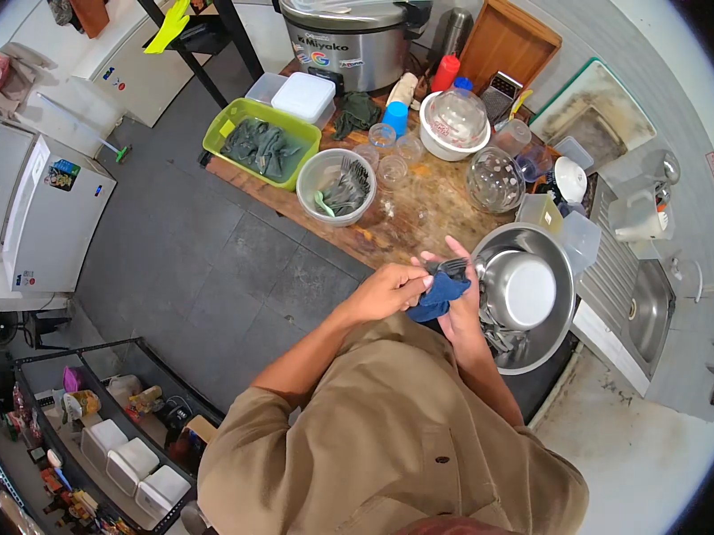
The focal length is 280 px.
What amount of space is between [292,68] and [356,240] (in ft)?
2.192

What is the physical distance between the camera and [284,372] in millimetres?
396

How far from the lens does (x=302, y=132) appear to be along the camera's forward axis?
66.8cm

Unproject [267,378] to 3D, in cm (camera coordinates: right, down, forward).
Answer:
(-14.0, 17.8, 39.6)

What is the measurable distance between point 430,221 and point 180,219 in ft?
4.970

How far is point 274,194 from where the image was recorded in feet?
2.476

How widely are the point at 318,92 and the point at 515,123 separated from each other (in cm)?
53.6

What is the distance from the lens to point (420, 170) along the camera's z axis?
2.454ft

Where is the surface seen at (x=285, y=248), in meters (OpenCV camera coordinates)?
(-0.389, -0.103, 1.473)

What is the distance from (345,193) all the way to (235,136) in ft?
1.350

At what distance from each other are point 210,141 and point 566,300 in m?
1.146

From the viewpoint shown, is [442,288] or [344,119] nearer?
[442,288]

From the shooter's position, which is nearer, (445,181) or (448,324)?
(448,324)

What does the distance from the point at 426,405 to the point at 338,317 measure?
180 mm

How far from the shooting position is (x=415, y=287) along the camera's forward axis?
1.307 feet

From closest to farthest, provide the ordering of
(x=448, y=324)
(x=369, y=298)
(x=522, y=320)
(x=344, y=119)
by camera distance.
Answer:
1. (x=369, y=298)
2. (x=448, y=324)
3. (x=522, y=320)
4. (x=344, y=119)

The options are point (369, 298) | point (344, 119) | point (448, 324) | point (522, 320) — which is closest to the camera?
point (369, 298)

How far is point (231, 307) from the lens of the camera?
4.725ft

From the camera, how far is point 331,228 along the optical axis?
76.1 centimetres

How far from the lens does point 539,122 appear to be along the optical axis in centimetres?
67.8

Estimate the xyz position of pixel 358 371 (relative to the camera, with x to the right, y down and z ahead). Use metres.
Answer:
(0.003, 0.162, 0.406)

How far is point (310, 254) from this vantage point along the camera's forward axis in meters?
1.479

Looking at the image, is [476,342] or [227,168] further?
[227,168]
